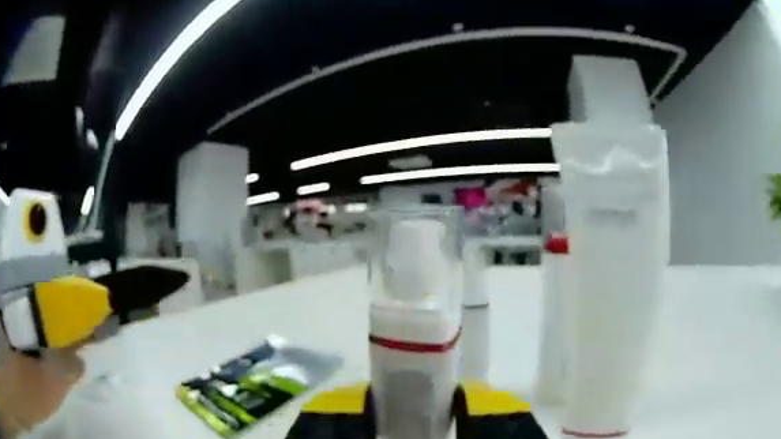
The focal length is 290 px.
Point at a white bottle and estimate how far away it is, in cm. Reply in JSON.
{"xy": [413, 263], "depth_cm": 8.2}
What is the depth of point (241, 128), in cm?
345.0
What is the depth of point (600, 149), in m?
0.101
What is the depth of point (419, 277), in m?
0.083
